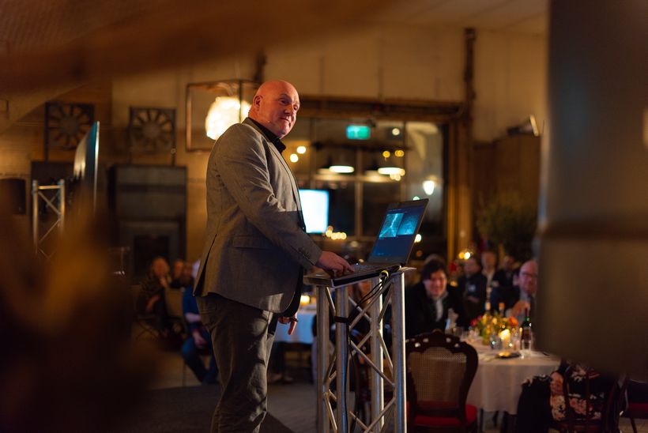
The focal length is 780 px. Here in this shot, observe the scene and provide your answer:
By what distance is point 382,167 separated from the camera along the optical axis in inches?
547

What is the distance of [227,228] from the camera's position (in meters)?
2.43

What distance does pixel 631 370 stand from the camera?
28 centimetres

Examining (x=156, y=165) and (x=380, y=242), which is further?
(x=156, y=165)

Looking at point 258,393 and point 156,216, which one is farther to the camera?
point 156,216

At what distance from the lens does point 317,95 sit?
43.2 ft

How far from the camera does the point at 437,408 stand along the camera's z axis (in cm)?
433

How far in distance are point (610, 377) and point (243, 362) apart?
2128mm

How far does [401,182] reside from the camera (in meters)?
14.0

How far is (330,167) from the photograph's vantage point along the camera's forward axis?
13609 millimetres

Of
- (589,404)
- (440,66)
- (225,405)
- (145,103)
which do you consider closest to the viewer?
(225,405)

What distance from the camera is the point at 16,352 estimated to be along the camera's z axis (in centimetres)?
39

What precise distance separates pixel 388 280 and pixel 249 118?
805 millimetres

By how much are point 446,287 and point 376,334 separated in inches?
122

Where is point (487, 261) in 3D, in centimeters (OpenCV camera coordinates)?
(216, 60, 1030)

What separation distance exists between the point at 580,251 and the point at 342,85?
13180 mm

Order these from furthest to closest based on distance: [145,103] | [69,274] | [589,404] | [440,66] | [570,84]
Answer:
[440,66] → [145,103] → [589,404] → [69,274] → [570,84]

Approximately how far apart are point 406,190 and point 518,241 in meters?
2.70

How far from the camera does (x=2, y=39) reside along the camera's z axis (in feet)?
1.02

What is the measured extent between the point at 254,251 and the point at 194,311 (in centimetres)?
472

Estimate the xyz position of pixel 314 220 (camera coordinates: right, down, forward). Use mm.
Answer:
(-154, 68, 12133)

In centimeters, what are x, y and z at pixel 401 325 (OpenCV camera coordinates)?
(29, 41, 296)

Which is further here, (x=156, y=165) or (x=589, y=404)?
(x=156, y=165)
